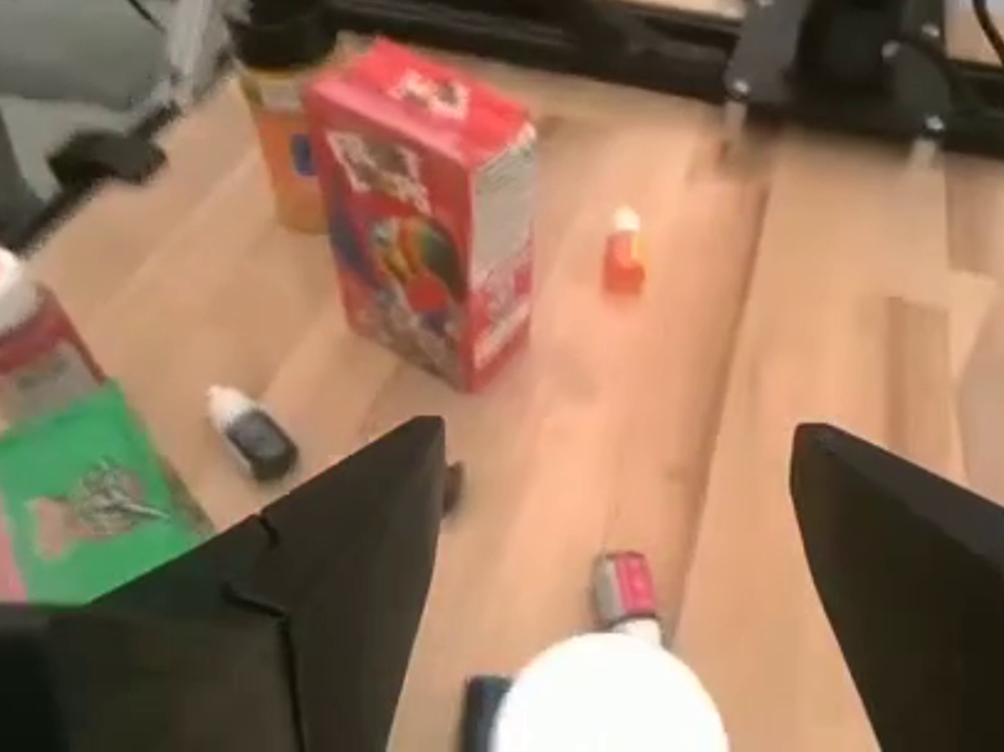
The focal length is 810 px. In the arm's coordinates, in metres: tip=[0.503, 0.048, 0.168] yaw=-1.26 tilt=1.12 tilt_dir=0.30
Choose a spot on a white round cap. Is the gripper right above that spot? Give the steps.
White round cap: pixel (616, 698)
Spot straight below the gripper: (599, 653)
Error right in the picture ≈ 0.004 m
Error up in the picture ≈ -0.008 m
Picture right, in the arm's axes = (cos(yaw), sin(yaw)) = (cos(-1.26), sin(-1.26)) = (0.306, -0.952)
Picture up, in the arm's axes = (-sin(yaw), cos(yaw)) = (0.952, 0.306)
Move = error right × picture right + error up × picture up = 0.004 × (0.306, -0.952) + (-0.008) × (0.952, 0.306) = (-0.006, -0.006) m
Goal = tip + move = (0.503, 0.048) + (-0.006, -0.006) = (0.497, 0.042) m
Distance to move = √((-0.006)² + (-0.006)²) = 0.008 m
Lined up (within 0.02 m)? 0.008 < 0.02, so yes
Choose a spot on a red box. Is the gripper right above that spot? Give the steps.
Red box: pixel (433, 209)
Spot straight below the gripper: (599, 653)
Error right in the picture ≈ -0.052 m
Error up in the picture ≈ 0.152 m
Picture right, in the arm's axes = (cos(yaw), sin(yaw)) = (cos(-1.26), sin(-1.26)) = (0.306, -0.952)
Picture up, in the arm's axes = (-sin(yaw), cos(yaw)) = (0.952, 0.306)
Move = error right × picture right + error up × picture up = -0.052 × (0.306, -0.952) + 0.152 × (0.952, 0.306) = (0.129, 0.096) m
Goal = tip + move = (0.503, 0.048) + (0.129, 0.096) = (0.632, 0.144) m
Distance to move = √(0.129² + 0.096²) = 0.161 m
Lined up (within 0.02 m)? 0.161 ≥ 0.02, so no
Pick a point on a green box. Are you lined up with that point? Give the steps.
Green box: pixel (58, 491)
Spot straight below the gripper: (599, 653)
Error right in the picture ≈ -0.112 m
Error up in the picture ≈ 0.023 m
Picture right, in the arm's axes = (cos(yaw), sin(yaw)) = (cos(-1.26), sin(-1.26)) = (0.306, -0.952)
Picture up, in the arm's axes = (-sin(yaw), cos(yaw)) = (0.952, 0.306)
Move = error right × picture right + error up × picture up = -0.112 × (0.306, -0.952) + 0.023 × (0.952, 0.306) = (-0.012, 0.114) m
Goal = tip + move = (0.503, 0.048) + (-0.012, 0.114) = (0.491, 0.162) m
Distance to move = √((-0.012)² + 0.114²) = 0.115 m
Lined up (within 0.02 m)? 0.115 ≥ 0.02, so no
